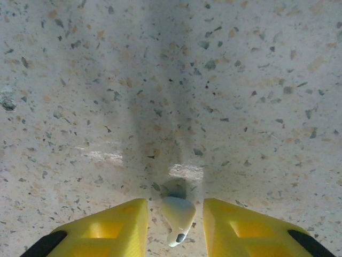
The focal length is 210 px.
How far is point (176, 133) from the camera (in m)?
0.09
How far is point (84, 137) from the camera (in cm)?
8.9
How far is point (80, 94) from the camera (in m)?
0.08
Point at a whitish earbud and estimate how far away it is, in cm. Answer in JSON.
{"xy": [180, 213], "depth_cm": 9.1}
